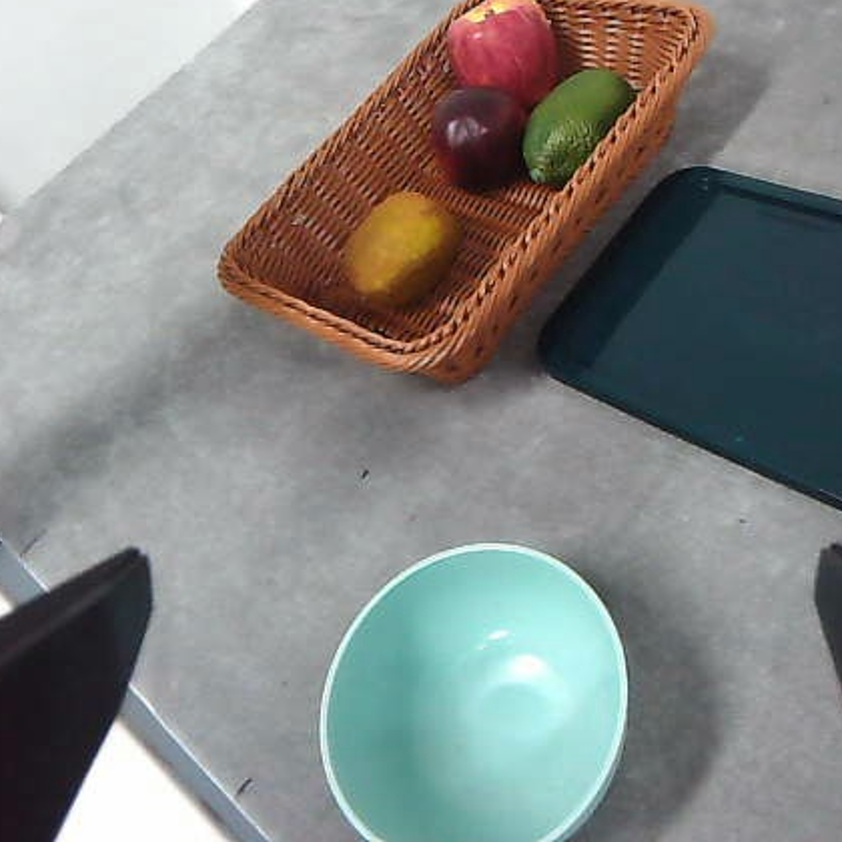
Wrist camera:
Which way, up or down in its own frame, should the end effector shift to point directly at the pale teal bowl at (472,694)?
down
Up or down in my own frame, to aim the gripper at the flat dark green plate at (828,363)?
down
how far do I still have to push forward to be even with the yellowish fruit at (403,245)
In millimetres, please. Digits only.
389
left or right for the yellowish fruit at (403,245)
left
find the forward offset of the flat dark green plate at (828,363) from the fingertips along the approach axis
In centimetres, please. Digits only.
29.5
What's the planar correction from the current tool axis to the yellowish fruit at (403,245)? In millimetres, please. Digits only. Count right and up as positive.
-44, -51
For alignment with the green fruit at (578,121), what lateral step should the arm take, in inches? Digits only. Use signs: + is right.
2.1
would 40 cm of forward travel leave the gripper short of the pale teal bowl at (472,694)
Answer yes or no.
no
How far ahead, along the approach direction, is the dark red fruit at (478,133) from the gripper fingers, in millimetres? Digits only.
438
